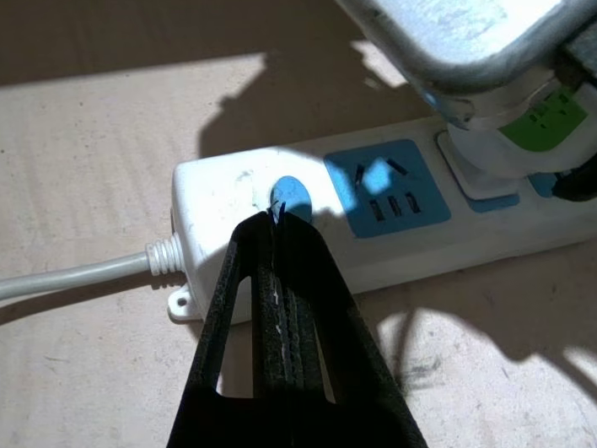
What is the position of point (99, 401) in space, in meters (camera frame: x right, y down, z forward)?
(-0.068, 0.061, 0.178)

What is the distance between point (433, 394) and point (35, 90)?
20.5 cm

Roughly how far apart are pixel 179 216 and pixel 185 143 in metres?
0.077

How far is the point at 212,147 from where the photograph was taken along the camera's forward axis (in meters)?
0.232

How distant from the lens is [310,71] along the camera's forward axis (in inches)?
10.30

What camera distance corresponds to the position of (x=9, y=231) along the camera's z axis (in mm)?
200

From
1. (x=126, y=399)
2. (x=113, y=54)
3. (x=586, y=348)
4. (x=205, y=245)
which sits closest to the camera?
(x=205, y=245)

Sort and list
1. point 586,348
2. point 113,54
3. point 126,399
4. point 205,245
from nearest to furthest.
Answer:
1. point 205,245
2. point 126,399
3. point 586,348
4. point 113,54

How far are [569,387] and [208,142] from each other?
0.165 metres

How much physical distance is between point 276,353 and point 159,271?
10.8 cm

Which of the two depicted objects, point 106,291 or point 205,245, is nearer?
point 205,245

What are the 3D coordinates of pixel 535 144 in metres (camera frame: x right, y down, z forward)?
(0.059, -0.020, 0.149)

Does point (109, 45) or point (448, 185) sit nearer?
point (448, 185)

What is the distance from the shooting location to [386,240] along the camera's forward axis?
0.553ft

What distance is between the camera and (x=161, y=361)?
0.187 m

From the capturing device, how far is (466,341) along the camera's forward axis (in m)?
0.206

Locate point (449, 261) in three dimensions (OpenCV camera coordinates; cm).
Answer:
(4.9, 1.3, 18.9)

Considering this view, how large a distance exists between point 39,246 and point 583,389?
205mm

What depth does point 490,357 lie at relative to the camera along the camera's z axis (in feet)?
0.672

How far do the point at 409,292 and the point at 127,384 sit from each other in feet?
0.356

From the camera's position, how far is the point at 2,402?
172mm

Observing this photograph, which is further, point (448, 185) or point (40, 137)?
point (40, 137)

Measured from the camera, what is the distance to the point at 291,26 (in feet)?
0.901
